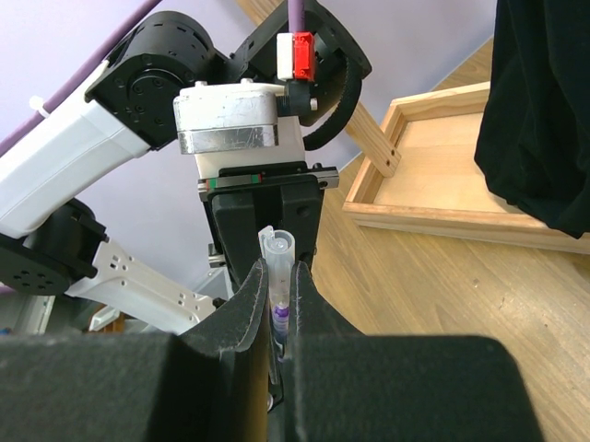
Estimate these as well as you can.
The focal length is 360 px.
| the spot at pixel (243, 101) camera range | 14.2 centimeters. |
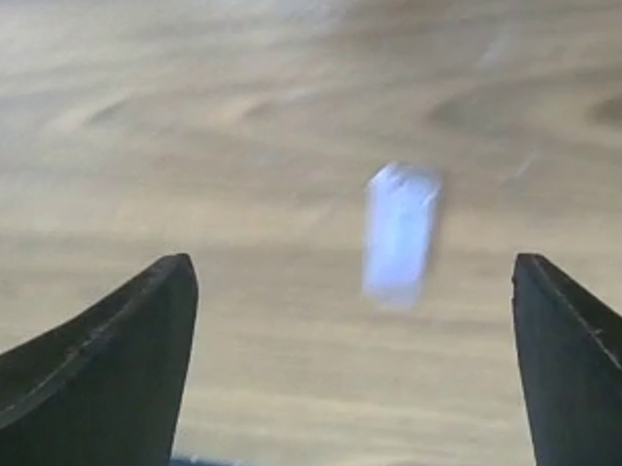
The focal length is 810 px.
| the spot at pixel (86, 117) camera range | 21.3 centimeters. |
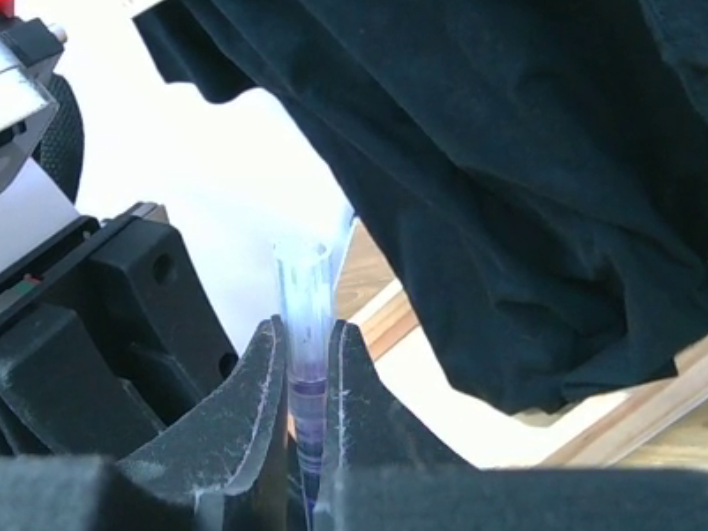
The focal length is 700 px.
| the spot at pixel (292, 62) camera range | 37.3 centimeters. |
